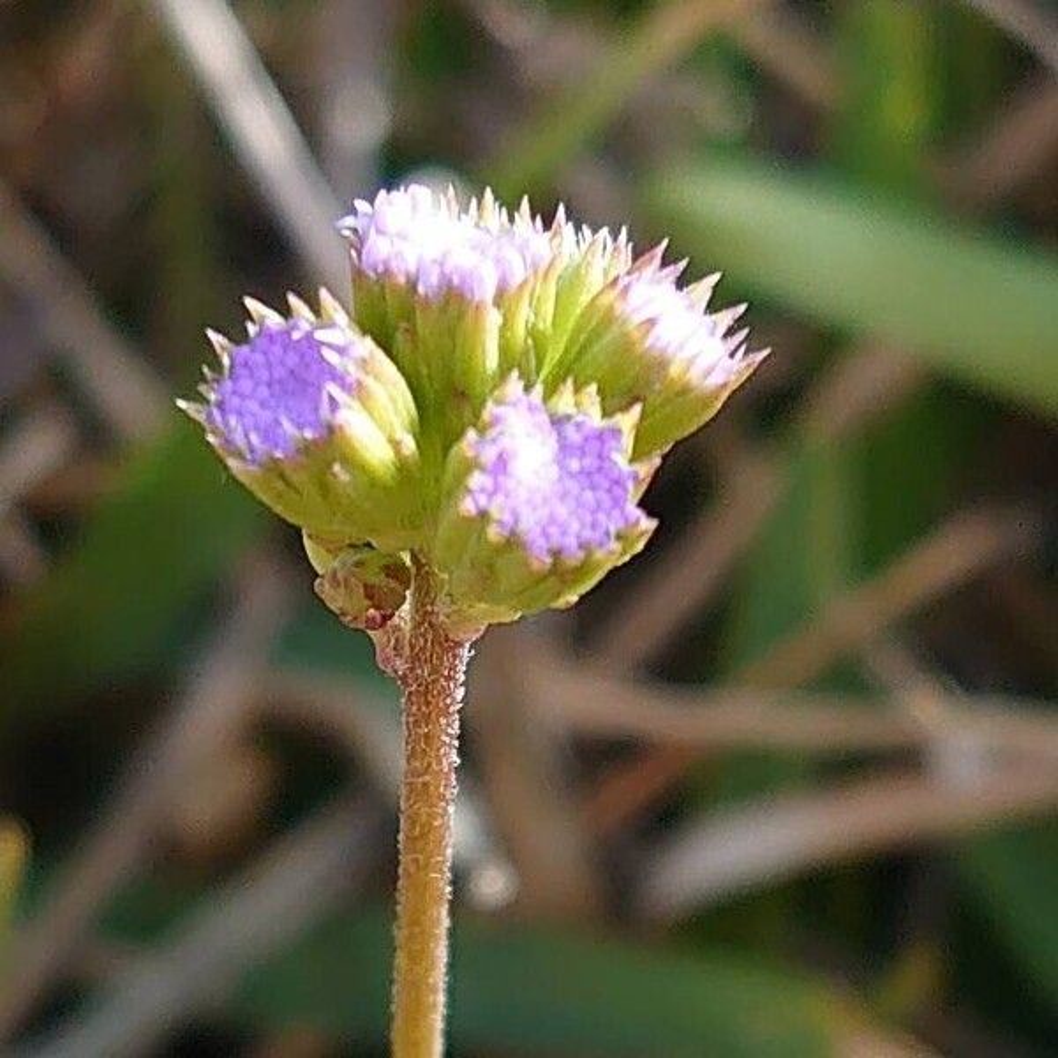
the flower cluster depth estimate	5.9 centimeters
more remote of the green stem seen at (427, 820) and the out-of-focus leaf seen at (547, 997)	The out-of-focus leaf
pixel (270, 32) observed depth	11.7 centimeters
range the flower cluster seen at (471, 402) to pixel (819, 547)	4.3 centimeters
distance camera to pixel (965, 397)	10.6 centimeters
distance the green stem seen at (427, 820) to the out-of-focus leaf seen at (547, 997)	3.8 centimeters
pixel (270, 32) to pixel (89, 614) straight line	2.7 centimeters
